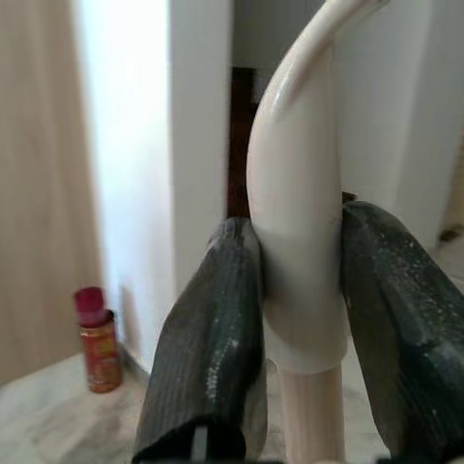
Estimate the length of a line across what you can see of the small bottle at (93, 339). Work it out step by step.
True size ≈ 8.7 cm
Opposite edges: (82, 342), (115, 336)
Size in the image = √((115 − 82)² + (342 − 336)²) = 34 px
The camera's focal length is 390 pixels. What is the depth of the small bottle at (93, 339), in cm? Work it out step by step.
Distance = focal length × true size / size in the image = 390 × 8.7 / 34 = 99.8 cm
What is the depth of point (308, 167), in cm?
7.9
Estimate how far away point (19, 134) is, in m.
0.957
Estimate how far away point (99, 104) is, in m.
0.995
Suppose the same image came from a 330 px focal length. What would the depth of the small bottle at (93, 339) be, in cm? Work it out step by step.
Distance = focal length × true size / size in the image = 330 × 8.7 / 34 = 84.4 cm
